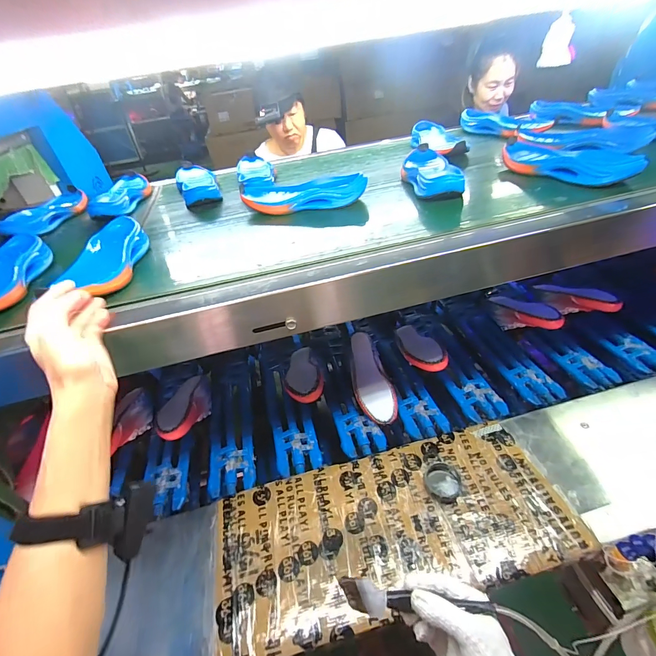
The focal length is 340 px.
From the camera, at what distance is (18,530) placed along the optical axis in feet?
0.943

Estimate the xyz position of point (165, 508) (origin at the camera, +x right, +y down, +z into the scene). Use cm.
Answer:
(-31.3, 34.8, 65.6)

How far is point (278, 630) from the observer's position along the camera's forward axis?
474 mm

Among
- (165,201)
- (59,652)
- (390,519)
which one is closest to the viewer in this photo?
(59,652)

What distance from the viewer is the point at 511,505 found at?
0.561 m

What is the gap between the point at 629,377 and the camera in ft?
2.741

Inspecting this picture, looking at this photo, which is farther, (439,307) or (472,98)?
(472,98)

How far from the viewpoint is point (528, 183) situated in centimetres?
69.0

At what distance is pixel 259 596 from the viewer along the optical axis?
0.508 m

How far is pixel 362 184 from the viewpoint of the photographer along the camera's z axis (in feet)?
2.102

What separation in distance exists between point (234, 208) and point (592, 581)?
3.056 feet

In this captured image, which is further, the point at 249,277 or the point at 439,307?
the point at 439,307

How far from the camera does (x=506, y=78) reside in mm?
1284

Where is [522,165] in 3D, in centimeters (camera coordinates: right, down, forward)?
(38.4, -32.2, 67.3)

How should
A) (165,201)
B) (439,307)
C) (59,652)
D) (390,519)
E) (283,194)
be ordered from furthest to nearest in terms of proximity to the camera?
(439,307) → (165,201) → (283,194) → (390,519) → (59,652)

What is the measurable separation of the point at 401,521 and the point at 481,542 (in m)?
0.122

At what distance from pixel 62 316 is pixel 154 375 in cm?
63.6

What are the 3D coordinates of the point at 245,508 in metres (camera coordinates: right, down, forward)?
(-0.147, 0.322, 0.607)

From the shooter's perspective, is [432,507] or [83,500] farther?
[432,507]

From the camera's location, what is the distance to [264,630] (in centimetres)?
47.6

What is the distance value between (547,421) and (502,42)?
4.506 ft

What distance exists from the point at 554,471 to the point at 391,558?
322 millimetres

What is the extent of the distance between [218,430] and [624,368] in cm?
99.4
